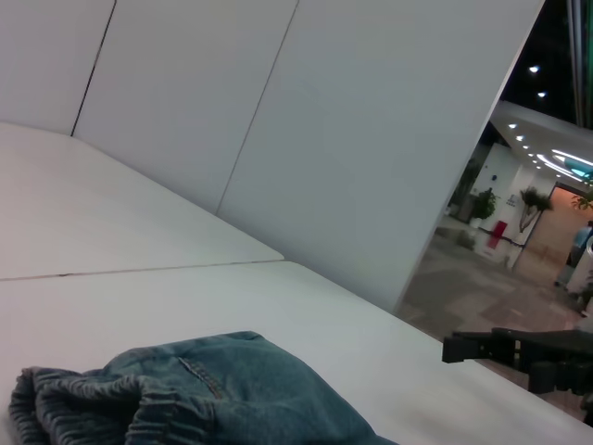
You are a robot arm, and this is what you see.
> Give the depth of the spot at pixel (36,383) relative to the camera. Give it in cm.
It's 34.2 centimeters away.
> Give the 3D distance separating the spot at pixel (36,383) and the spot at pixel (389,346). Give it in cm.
approx 48.3 centimeters
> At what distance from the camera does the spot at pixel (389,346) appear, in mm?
730 millimeters or so.
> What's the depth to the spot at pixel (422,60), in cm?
About 89.7 centimeters.
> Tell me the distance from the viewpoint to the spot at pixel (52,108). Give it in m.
The camera is 1.117 meters from the spot at pixel (52,108).
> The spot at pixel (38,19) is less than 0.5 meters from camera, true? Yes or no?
no
